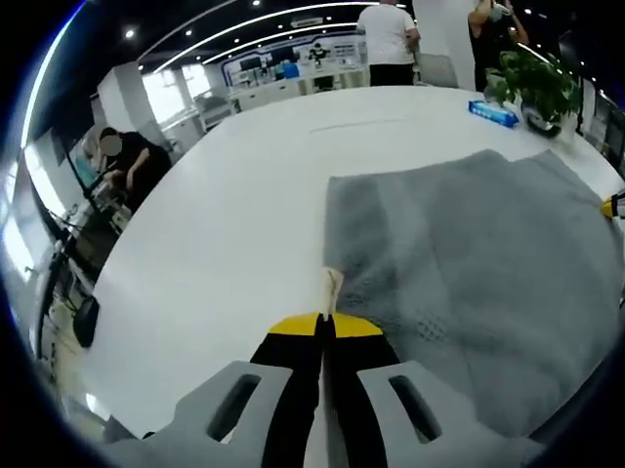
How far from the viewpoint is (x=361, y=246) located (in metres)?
0.171

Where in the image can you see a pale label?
(333, 286)

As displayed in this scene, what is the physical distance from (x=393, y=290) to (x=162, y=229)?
35.9 centimetres

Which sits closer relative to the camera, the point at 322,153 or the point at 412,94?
the point at 322,153

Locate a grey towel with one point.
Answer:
(469, 253)

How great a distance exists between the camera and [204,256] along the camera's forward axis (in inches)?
8.54

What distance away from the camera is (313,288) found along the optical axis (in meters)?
0.166

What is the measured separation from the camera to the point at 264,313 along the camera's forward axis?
15.7 centimetres

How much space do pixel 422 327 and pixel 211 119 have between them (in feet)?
8.978

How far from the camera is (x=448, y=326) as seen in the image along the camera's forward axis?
0.114 metres

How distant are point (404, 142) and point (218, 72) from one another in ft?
21.638

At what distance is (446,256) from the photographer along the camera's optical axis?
0.156 meters

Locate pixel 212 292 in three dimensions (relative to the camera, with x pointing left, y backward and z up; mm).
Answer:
(108, -180, -65)

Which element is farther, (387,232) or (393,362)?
(387,232)

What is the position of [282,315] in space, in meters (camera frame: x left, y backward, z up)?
(0.030, -0.153, -0.070)

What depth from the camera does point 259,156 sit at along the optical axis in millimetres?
389

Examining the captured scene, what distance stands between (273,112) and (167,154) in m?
1.353

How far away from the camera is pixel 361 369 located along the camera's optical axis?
6.1cm

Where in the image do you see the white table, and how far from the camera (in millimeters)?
(234, 214), 262 millimeters

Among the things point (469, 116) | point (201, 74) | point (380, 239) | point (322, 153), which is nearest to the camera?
point (380, 239)
